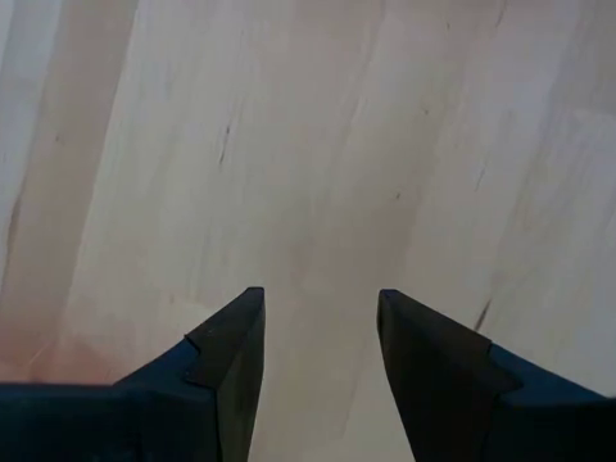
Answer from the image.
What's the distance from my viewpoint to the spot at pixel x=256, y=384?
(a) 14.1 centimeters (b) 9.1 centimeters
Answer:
(b) 9.1 centimeters
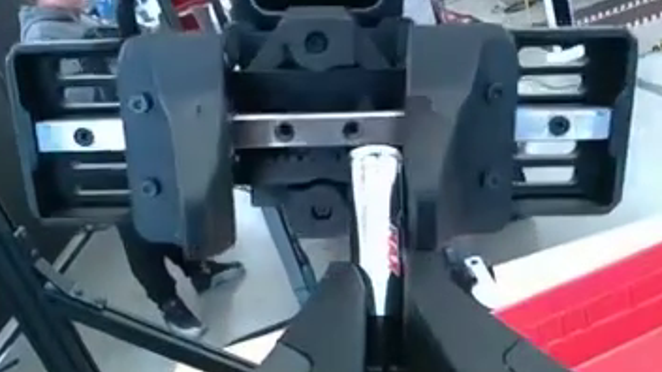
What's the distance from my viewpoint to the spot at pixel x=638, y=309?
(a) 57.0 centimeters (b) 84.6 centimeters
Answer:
(a) 57.0 centimeters
